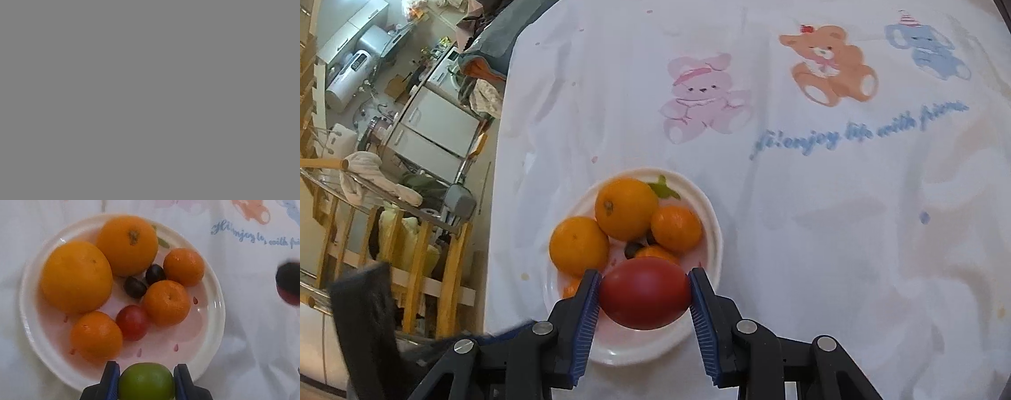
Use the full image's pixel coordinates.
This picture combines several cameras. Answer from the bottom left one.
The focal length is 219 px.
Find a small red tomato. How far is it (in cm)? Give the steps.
Pixel: (132, 322)
Edges: (125, 307), (141, 339)
Apparent size = sqrt((141 - 125)^2 + (339 - 307)^2) = 36 px
Real size: about 3.1 cm
Distance from the camera = focal length * real size / apparent size = 219 * 3.1 / 36 = 18.9 cm
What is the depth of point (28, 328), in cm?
15.7
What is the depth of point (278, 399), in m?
0.214
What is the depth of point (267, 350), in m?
0.237
